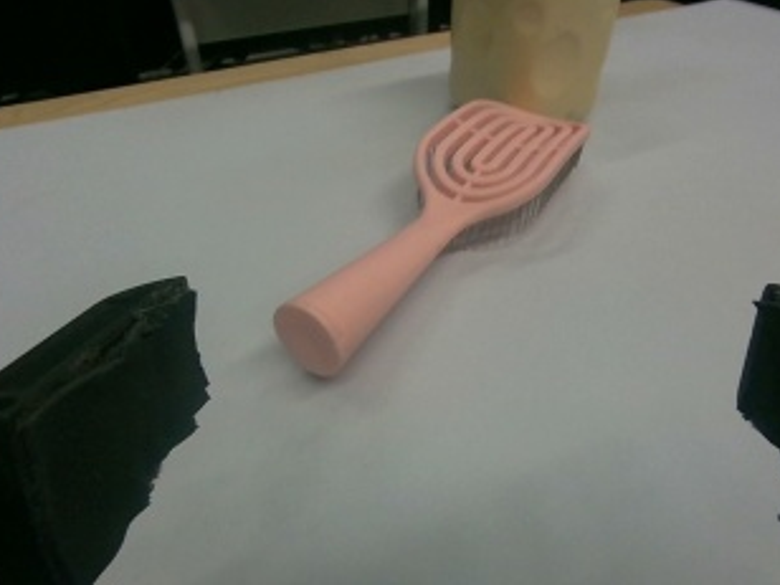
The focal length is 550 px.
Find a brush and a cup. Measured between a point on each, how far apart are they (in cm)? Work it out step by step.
Brush: pixel (497, 153), depth: about 29.0 cm
Cup: pixel (530, 21), depth: about 31.1 cm
Gap across the image: about 8.3 cm
Depth gap = 31.1 - 29.0 = 2.1 cm
Distance = sqrt(gap across the image^2 + depth gap^2) = sqrt(8.3^2 + 2.1^2) = 8.6 cm
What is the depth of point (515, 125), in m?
0.31
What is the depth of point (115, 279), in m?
0.26
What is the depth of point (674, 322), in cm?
23.9
